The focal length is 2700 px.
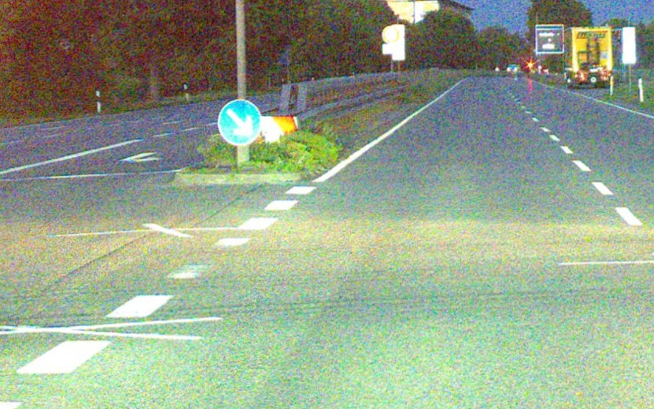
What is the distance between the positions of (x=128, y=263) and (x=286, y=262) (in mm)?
1210

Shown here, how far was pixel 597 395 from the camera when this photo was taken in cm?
1250

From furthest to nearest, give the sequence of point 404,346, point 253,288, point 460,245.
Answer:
point 460,245 → point 253,288 → point 404,346

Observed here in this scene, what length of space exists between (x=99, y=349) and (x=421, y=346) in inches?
68.3

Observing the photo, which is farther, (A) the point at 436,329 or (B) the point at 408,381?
(A) the point at 436,329

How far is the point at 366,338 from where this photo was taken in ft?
49.8

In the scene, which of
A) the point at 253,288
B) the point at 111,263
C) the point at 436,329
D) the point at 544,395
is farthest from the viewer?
the point at 111,263

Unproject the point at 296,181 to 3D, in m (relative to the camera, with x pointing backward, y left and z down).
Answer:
(-33.46, 0.38, -0.28)

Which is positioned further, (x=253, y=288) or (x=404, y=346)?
(x=253, y=288)

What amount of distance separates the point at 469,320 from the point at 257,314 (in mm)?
1390

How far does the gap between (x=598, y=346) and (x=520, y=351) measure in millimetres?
512

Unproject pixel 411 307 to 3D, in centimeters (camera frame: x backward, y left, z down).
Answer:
(-1715, -54, 65)

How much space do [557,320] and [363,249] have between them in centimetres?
643

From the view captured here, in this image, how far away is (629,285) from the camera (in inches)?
736

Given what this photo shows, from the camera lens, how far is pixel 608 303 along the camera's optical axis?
17.2m

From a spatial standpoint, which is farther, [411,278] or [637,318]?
[411,278]

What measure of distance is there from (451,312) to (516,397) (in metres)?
4.30

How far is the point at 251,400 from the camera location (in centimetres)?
1247

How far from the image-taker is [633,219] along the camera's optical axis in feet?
86.6

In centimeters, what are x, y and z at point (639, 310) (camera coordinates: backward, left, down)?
(-1684, -195, 66)

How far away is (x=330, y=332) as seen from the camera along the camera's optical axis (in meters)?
15.5

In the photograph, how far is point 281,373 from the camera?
1349cm

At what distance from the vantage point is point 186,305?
17.3m
